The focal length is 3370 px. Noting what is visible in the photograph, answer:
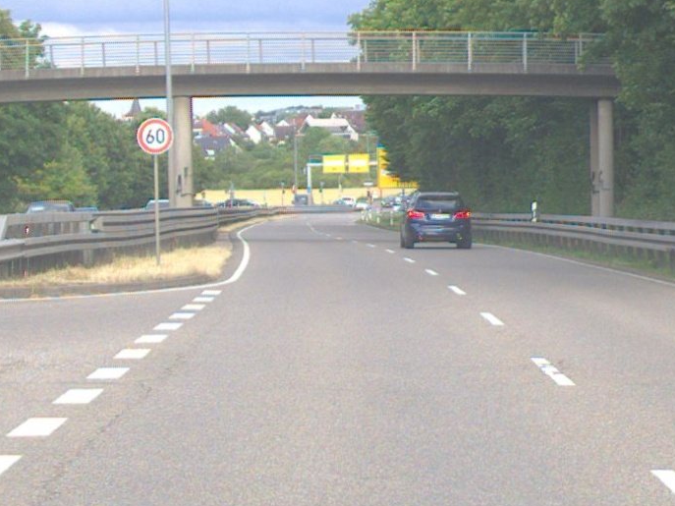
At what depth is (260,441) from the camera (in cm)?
2008

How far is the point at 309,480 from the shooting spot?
17.3 m

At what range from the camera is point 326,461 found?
18.6 meters

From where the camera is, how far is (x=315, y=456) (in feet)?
62.2

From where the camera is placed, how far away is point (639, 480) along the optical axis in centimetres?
1782

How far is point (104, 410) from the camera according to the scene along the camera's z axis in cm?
2276
